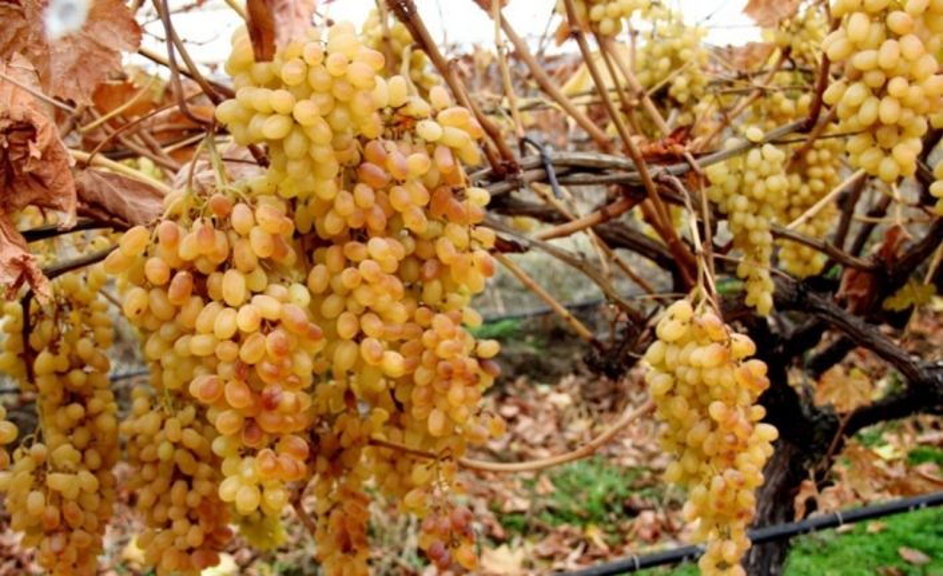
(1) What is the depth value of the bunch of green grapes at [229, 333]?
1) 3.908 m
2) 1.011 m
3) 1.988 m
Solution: 2)
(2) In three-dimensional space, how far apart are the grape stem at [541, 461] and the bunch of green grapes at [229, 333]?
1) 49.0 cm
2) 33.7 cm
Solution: 1)
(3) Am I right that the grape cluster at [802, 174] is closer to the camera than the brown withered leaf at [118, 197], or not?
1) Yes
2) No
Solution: 2)
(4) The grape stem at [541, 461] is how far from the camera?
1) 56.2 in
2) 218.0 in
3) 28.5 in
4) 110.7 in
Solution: 1)
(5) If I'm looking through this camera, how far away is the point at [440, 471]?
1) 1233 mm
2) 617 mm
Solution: 1)
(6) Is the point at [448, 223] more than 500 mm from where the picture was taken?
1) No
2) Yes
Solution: 2)
